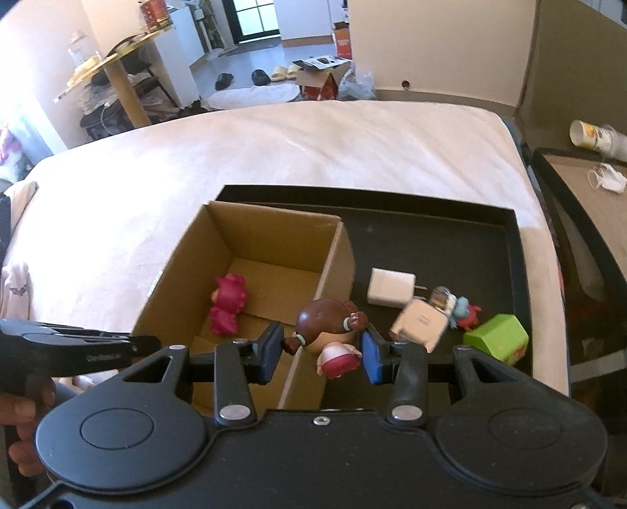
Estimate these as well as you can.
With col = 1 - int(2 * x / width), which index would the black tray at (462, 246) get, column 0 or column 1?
column 0

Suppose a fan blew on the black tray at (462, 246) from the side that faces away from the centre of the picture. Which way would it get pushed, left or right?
left

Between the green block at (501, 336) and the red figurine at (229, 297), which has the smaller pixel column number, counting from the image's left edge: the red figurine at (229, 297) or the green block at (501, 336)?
the red figurine

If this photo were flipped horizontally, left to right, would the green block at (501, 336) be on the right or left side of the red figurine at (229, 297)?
left

